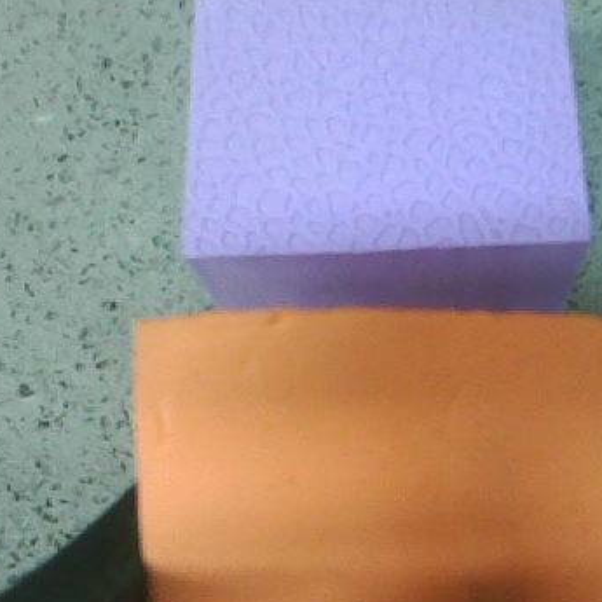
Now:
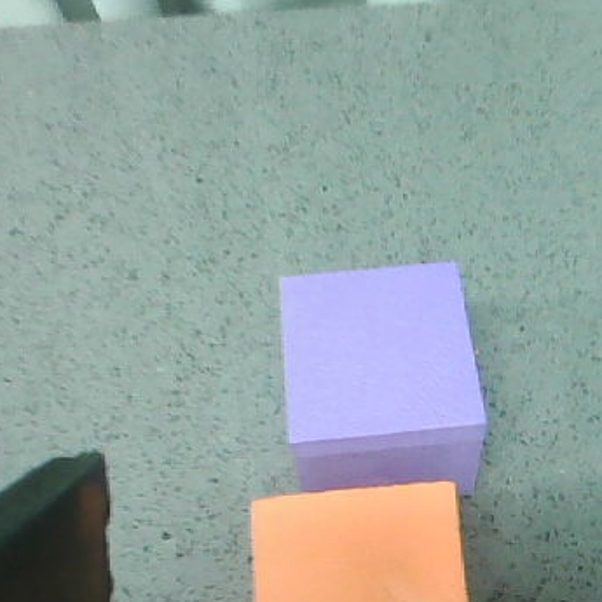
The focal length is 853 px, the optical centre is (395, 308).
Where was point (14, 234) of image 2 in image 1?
out of view
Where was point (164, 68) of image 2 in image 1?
out of view
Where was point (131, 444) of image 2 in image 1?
out of view
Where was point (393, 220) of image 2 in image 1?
out of view
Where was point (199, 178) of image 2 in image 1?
out of view
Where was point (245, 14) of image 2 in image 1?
out of view
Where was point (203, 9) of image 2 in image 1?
out of view
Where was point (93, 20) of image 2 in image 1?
out of view
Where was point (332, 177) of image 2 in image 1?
out of view
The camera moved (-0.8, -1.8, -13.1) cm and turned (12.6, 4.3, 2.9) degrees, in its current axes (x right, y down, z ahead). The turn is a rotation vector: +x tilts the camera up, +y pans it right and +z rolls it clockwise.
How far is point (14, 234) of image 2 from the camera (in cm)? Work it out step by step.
Same point in image 1: out of view, so can't triangulate
Estimated depth ≈ 37.2 cm
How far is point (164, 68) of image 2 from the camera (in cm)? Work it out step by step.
Same point in image 1: out of view, so can't triangulate
Estimated depth ≈ 42.8 cm
